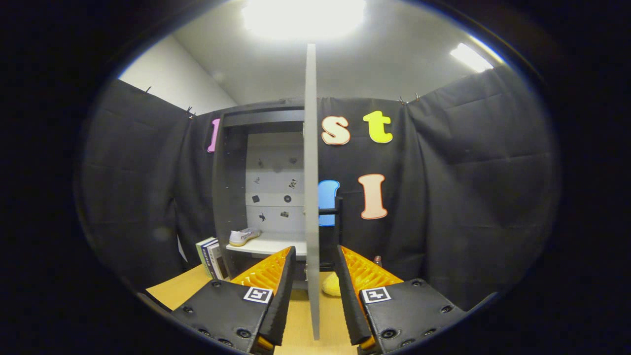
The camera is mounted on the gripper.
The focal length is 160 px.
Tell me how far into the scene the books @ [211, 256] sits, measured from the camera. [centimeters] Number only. 56.5
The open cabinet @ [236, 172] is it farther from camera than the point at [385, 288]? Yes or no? Yes
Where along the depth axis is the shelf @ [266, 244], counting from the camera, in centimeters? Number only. 58.8
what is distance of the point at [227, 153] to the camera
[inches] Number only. 23.6
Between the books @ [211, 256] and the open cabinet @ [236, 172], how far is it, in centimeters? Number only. 48.8
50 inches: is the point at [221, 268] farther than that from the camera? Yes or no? No
